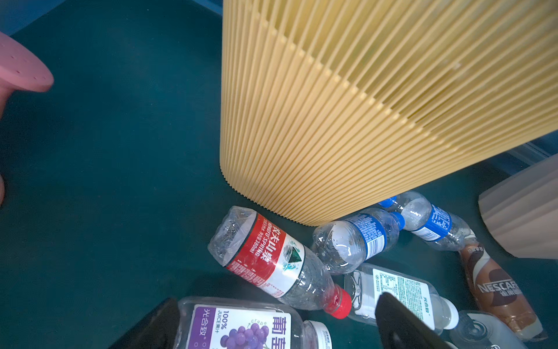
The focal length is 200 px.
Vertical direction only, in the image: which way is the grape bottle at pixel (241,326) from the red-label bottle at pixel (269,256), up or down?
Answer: Down
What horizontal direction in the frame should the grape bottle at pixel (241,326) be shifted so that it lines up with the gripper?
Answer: Right
